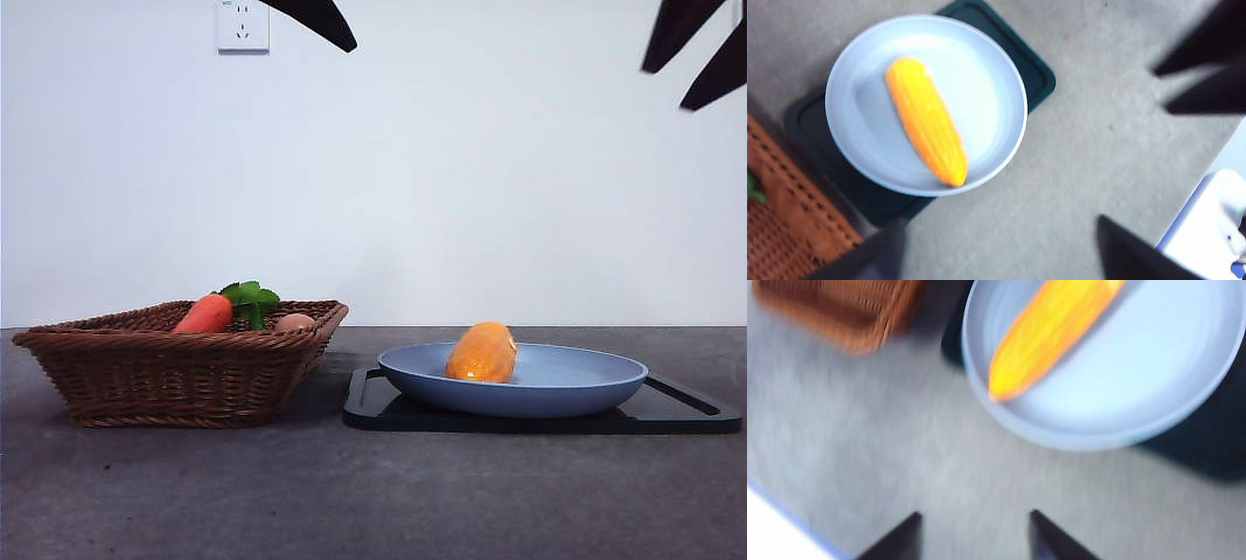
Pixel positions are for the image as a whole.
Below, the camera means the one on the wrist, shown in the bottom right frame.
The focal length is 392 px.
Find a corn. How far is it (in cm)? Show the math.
Location: (1059, 312)
Edge pixels: (1031, 300), (1080, 339)
Size in pixels = sqrt((1080 - 1031)^2 + (339 - 300)^2) = 63 px
Actual size ≈ 4.6 cm
Distance from the camera = focal length * actual size / size in pixels = 392 * 4.6 / 63 = 28.6 cm
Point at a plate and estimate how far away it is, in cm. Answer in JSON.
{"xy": [1176, 351], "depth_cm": 28.0}
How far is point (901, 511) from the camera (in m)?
0.36
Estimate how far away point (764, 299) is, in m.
0.39
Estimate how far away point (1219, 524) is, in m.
0.26
